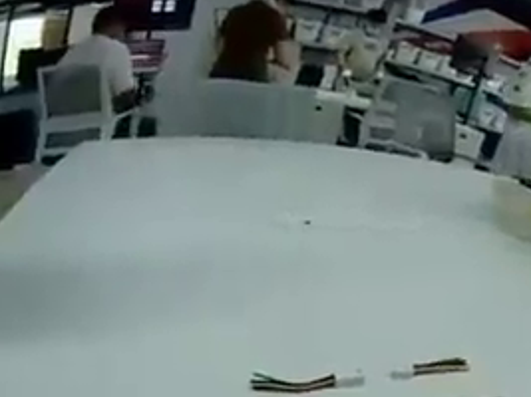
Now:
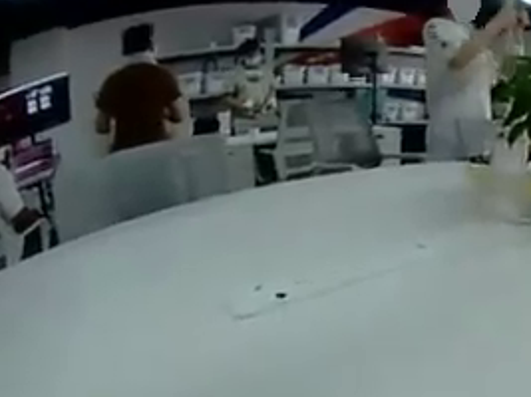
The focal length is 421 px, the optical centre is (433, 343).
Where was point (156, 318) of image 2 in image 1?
[218, 208]
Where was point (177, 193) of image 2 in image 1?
[265, 128]
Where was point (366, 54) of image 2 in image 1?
[478, 56]
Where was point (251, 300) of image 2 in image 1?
[283, 221]
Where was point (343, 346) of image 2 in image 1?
[332, 261]
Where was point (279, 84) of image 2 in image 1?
[390, 57]
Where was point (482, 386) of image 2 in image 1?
[404, 309]
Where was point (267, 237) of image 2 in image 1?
[318, 183]
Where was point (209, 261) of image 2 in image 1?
[270, 185]
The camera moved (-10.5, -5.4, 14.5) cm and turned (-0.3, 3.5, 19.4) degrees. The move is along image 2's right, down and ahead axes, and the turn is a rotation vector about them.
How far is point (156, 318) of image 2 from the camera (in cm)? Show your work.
In image 1: (218, 208)
Lens distortion: too large to triangulate
Depth by eye: about 36.7 cm
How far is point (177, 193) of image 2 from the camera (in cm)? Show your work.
In image 1: (265, 128)
Lens distortion: too large to triangulate
Depth by eye: about 76.6 cm
